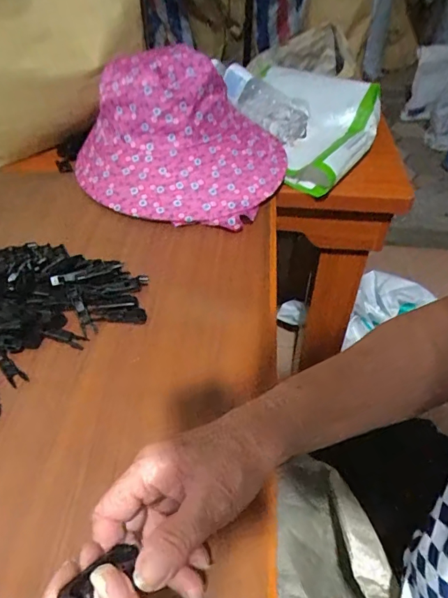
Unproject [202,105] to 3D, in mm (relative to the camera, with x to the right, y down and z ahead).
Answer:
(-30, -273, 657)

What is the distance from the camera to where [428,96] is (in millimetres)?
2271

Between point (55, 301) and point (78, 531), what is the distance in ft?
0.740

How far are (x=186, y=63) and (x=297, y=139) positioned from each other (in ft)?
0.727

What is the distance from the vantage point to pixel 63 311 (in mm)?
475

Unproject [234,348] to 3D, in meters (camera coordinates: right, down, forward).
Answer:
(0.011, 0.050, 0.474)

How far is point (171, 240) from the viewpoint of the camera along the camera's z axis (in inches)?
23.27

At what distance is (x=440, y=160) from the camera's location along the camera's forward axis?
87.10 inches

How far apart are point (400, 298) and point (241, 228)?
0.768m

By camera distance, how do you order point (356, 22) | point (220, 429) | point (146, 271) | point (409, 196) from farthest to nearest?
point (356, 22) > point (409, 196) > point (146, 271) > point (220, 429)

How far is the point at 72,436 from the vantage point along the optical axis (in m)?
0.400

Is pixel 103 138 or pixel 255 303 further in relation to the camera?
pixel 103 138

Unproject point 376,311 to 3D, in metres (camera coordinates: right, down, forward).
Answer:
(0.397, 0.032, 1.212)

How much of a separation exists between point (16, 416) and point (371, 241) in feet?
1.942

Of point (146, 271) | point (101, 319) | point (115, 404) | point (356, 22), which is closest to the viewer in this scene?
point (115, 404)

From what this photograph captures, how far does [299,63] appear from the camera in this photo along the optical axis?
160.0 cm

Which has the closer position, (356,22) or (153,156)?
(153,156)

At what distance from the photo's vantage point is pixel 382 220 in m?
0.733

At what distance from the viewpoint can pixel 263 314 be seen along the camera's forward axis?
51.1 centimetres

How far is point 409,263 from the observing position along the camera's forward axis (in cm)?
176.3

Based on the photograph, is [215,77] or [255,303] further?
[215,77]

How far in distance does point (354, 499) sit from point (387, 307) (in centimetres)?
83.9

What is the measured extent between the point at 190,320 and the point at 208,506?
258 mm
